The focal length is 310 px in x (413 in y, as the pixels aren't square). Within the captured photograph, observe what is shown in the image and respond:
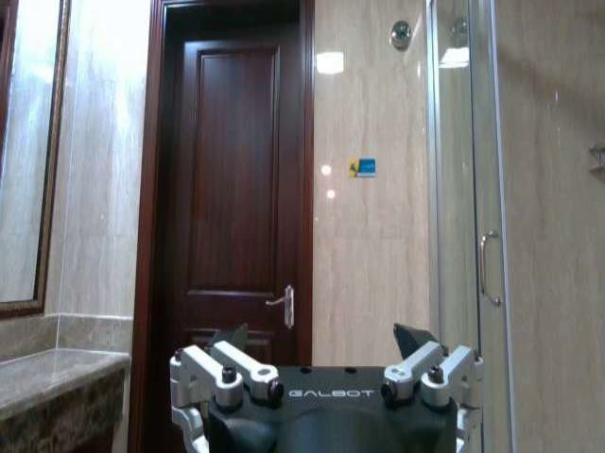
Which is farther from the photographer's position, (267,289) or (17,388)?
(267,289)

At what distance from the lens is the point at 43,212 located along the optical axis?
1354 mm

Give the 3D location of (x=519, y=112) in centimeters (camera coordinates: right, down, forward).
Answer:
(95.0, -39.3, 135.8)

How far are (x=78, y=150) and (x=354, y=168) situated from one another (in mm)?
1353

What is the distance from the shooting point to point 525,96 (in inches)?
53.72

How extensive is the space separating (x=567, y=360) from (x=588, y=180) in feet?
1.884

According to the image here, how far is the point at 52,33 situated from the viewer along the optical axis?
1.554 meters

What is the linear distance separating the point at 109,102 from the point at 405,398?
1.814 meters

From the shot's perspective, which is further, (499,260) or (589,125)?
(589,125)

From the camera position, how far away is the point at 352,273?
134.8 cm

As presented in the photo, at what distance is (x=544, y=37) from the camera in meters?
1.388

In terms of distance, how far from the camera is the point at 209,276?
1.496m

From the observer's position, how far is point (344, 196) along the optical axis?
138.7 cm

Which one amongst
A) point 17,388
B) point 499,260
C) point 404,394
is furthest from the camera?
point 17,388

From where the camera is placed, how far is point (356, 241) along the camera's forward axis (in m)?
1.361

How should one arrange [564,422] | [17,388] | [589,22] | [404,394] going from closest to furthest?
[404,394], [17,388], [564,422], [589,22]

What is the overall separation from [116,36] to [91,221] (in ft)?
2.358

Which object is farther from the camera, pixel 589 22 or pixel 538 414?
pixel 589 22

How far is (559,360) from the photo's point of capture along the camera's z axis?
1.239 metres

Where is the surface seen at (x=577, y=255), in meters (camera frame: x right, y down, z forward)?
(1.134, 0.078, 1.277)

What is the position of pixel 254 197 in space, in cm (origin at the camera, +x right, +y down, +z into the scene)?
(-25.0, -12.3, 151.8)

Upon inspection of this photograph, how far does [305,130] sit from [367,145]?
28.5cm

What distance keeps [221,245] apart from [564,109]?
162.6 centimetres
